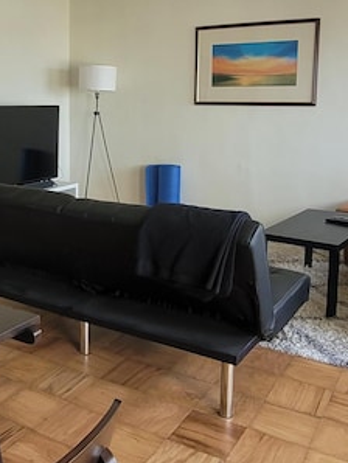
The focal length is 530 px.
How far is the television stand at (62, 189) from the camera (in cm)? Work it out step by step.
Opposite edges: (46, 187), (79, 195)
Physical span: about 33.7 cm
Span in the image = sqrt((79 - 46)^2 + (195 - 187)^2) = 34 px
Depth = focal length * physical span / span in the image = 530 * 33.7 / 34 = 525.3 cm
